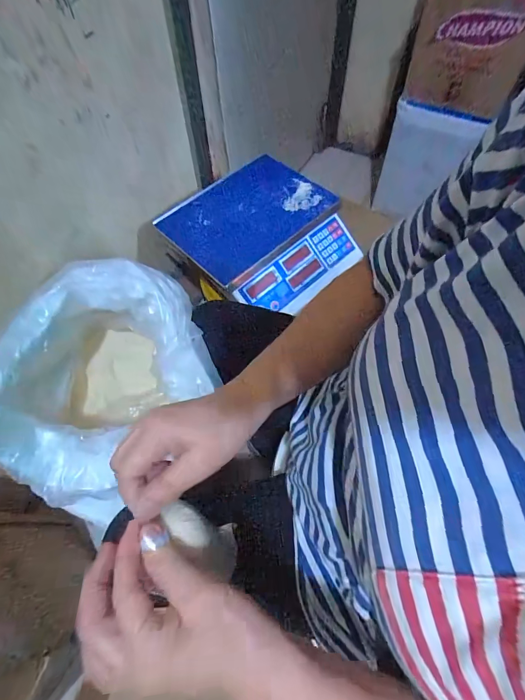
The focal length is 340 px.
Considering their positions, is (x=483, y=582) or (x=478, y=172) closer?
(x=483, y=582)

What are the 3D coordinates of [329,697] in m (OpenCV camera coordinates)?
(0.039, 0.204, 0.201)

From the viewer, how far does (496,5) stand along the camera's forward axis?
78.3 centimetres

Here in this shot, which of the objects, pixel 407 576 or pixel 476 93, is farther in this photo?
pixel 476 93

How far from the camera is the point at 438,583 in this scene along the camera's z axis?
16.2 cm

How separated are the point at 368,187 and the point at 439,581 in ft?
4.443

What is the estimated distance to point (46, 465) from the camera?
0.452 meters

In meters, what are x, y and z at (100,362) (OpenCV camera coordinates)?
(-0.317, 0.024, 0.672)

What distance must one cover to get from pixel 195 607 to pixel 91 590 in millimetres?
72

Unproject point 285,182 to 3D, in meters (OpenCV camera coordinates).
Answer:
(0.045, -0.325, 0.666)

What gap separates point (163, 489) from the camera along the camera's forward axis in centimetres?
24.1

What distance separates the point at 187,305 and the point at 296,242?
24.2 cm

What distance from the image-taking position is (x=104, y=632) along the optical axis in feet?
0.665

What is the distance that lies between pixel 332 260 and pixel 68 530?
68.7 cm

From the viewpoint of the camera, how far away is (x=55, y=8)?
0.432 metres

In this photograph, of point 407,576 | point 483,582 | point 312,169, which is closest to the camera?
point 483,582

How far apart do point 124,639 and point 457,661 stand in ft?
0.573

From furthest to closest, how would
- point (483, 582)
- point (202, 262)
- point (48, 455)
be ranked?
point (202, 262) → point (48, 455) → point (483, 582)

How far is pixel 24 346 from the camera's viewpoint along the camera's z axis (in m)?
0.480

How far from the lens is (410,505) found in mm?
182

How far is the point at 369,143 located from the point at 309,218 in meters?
0.830

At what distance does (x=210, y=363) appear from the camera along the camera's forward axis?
51.7 centimetres

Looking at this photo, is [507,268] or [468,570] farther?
[507,268]
